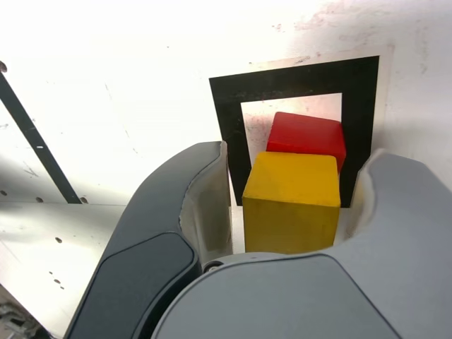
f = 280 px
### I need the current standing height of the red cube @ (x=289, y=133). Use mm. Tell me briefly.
It's 38 millimeters tall.

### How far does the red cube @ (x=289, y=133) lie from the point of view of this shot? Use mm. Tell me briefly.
The red cube @ (x=289, y=133) sits about 156 millimeters away.

